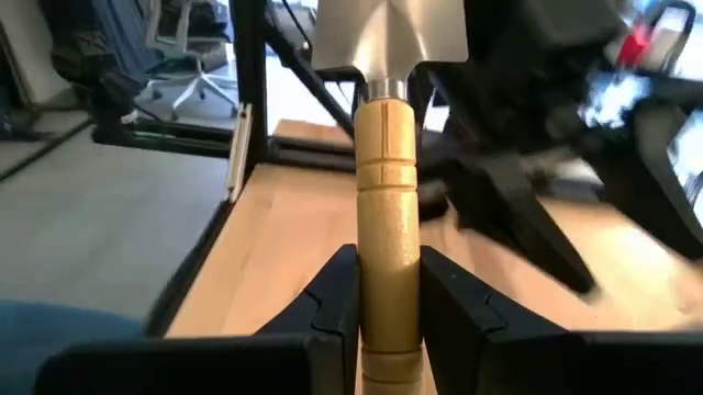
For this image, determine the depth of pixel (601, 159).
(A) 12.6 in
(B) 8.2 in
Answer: B
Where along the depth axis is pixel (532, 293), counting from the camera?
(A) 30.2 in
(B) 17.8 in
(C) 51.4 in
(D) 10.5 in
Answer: B
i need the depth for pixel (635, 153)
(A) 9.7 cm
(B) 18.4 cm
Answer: B
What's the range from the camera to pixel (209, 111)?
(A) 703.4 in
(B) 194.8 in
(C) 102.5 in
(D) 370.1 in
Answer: C
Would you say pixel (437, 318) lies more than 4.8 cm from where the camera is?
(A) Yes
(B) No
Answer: A
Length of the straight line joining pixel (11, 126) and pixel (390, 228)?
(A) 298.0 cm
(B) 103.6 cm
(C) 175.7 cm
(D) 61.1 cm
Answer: A
